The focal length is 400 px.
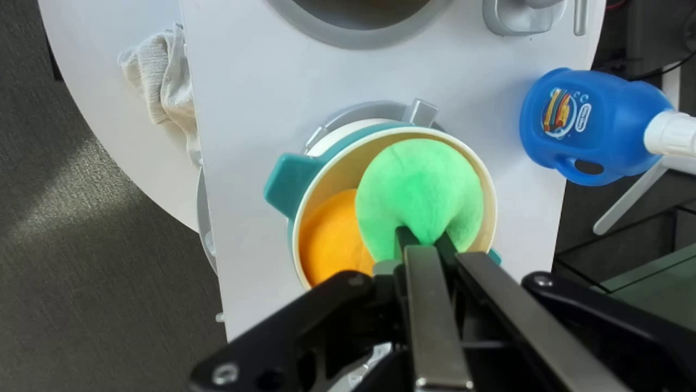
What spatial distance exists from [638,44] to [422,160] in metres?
1.819

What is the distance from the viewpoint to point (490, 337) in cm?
10.8

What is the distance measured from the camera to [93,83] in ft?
2.040

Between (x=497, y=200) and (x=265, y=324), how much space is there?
11.35 inches

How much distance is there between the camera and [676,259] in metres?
2.070

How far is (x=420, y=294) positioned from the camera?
105 mm

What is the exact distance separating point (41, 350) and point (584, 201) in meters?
2.392

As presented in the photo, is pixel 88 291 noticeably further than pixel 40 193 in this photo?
Yes

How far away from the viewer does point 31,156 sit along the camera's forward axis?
4.213ft

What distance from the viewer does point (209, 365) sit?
0.081m

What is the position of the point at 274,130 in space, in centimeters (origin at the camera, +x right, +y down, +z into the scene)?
(-5.2, -4.7, 27.6)

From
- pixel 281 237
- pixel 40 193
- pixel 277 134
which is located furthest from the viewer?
pixel 40 193

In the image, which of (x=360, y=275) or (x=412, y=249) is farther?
(x=412, y=249)

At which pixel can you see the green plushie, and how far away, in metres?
[418,187], 0.155 metres

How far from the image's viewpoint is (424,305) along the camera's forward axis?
9.9 cm

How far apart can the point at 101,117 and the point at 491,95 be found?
0.608 metres

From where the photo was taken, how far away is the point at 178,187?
701mm

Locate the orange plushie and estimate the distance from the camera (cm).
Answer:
(334,240), 21.7 cm

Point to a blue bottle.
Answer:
(592, 124)

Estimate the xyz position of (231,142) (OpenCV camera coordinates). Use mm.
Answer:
(-80, -38, 271)
